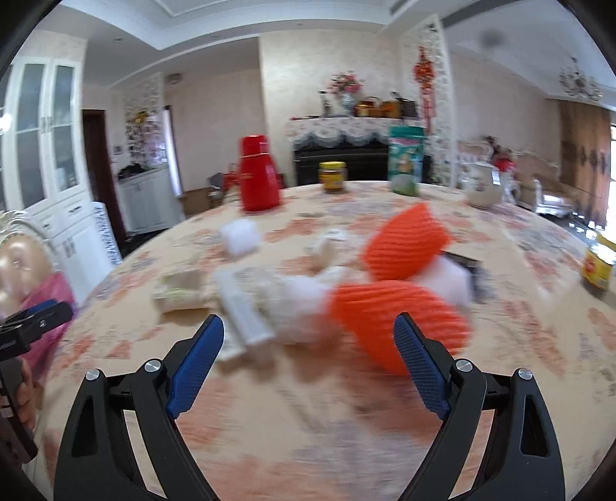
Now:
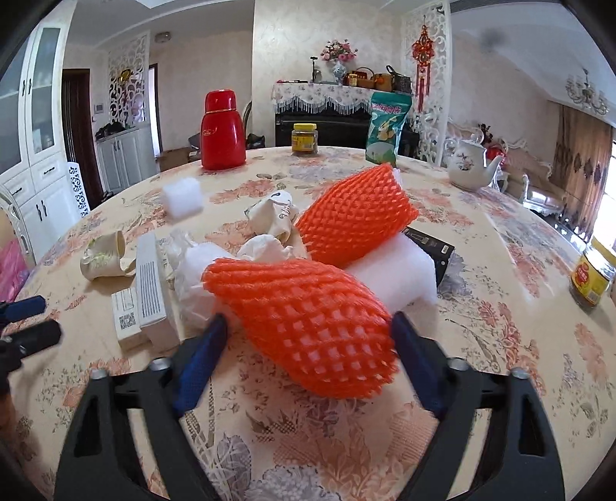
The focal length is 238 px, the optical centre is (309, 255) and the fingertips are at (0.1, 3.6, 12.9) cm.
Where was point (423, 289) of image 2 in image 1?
[460, 296]
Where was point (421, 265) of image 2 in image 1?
[457, 278]
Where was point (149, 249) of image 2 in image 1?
[230, 284]
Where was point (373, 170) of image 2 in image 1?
[415, 208]
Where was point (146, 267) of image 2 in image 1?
[236, 299]
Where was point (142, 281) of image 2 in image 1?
[236, 311]
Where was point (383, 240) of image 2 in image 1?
[428, 263]
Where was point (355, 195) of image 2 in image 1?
[406, 230]
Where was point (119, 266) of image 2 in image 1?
[197, 300]
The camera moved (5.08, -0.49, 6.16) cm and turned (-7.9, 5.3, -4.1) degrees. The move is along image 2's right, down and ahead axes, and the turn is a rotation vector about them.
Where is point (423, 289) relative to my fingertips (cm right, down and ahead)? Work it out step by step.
In image 1: (460, 296)
Lens distortion: too large to triangulate
Depth by eye ≈ 19.2 cm
Right of the camera ≈ 10.0 cm
Down from the camera ≈ 3.0 cm
Offset = (right, down, depth) - fingertips = (10.0, 3.0, 19.2) - (0.1, 3.6, 12.9) = (9.9, -0.6, 6.3) cm
Between the fingers? no
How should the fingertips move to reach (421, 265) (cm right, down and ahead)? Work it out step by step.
In image 1: (457, 278)
Lens distortion: too large to triangulate
Depth by eye ≈ 18.3 cm
Right of the camera ≈ 9.3 cm
Down from the camera ≈ 0.9 cm
Offset = (right, down, depth) - fingertips = (9.3, 0.9, 18.3) - (0.1, 3.6, 12.9) = (9.2, -2.7, 5.4) cm
Between the fingers? no
